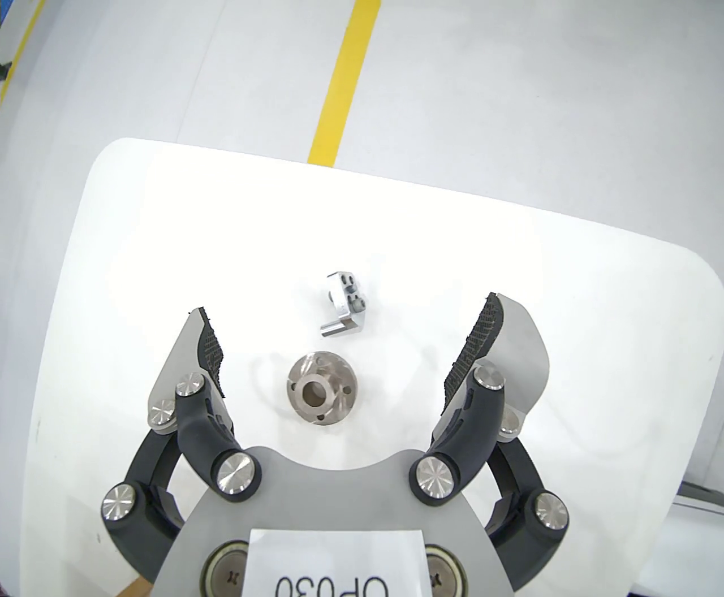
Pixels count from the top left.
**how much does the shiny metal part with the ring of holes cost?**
i can't tell its price from a photo.

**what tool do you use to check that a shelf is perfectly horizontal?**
a spirit level

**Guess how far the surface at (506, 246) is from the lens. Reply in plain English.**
Looks like 0.19 m.

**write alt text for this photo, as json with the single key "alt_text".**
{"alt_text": "a two-fingered gripper open over a white table with two small metal parts on it"}

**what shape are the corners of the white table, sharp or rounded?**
rounded

